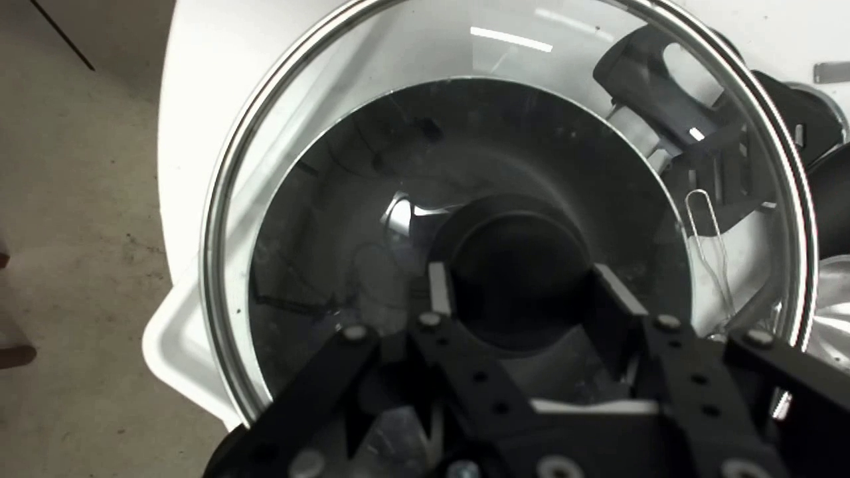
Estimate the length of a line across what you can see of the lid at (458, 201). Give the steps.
Real span: about 24.1 cm
Edge pixels: (207, 217), (802, 181)
Apparent span = sqrt((802 - 207)^2 + (217 - 181)^2) = 596 px
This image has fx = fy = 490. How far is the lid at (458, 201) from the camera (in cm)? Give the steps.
Distance from the camera = focal length * real span / apparent span = 490 * 24.1 / 596 = 19.8 cm
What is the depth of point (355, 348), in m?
0.111
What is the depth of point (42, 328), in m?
1.109
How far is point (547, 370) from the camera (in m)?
0.205
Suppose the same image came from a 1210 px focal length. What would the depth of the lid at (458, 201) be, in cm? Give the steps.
Distance from the camera = focal length * real span / apparent span = 1210 * 24.1 / 596 = 48.9 cm
